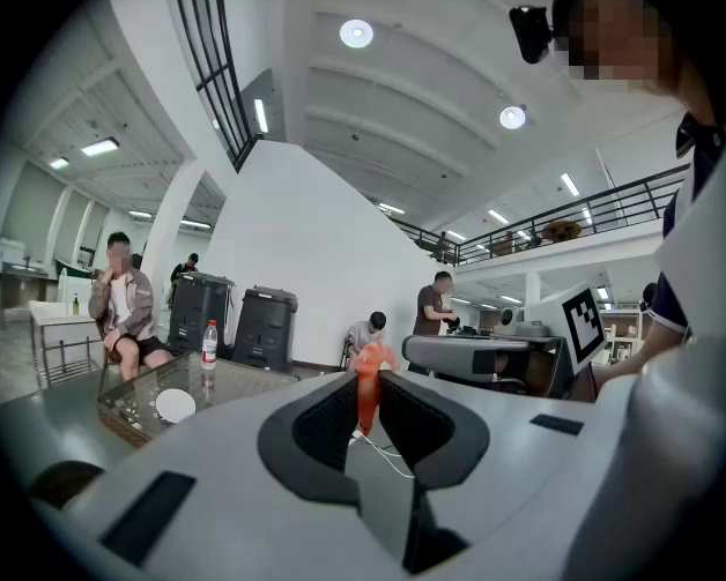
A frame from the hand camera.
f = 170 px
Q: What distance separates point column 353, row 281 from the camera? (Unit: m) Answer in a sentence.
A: I'd say 2.68 m.
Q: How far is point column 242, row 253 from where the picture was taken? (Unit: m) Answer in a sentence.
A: It's 2.24 m away.
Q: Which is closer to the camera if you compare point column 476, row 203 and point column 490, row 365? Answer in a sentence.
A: Point column 490, row 365 is in front.
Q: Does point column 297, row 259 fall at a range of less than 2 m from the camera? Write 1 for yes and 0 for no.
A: 0
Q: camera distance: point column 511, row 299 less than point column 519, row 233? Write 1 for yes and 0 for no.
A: 0
